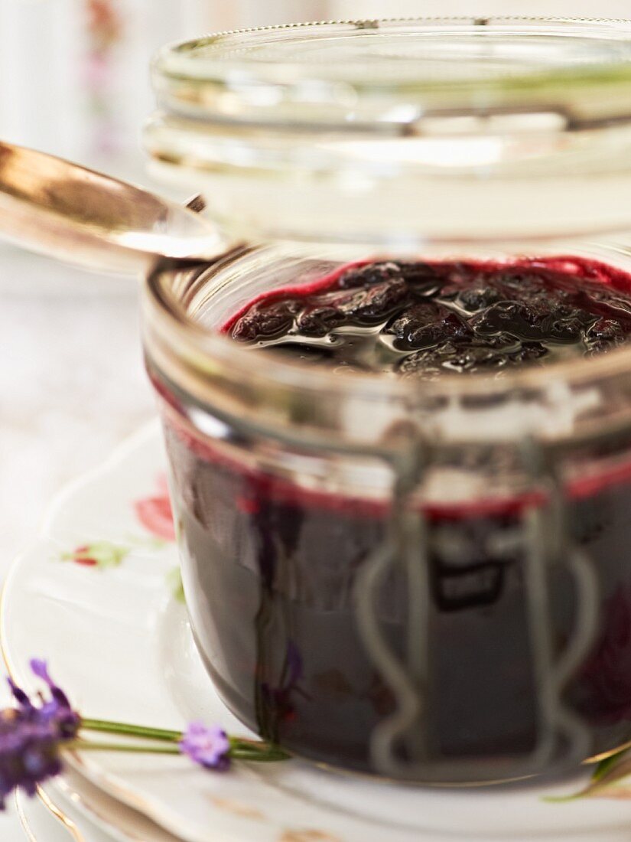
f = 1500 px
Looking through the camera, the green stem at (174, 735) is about 26.2 cm away.
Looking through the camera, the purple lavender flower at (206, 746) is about 25.8 cm away.
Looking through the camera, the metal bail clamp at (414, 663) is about 23.9 cm away.
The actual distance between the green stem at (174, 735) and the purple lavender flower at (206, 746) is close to 0.7 cm.
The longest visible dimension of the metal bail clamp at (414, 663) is 5.5 cm.
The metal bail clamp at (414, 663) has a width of 3.7 cm.
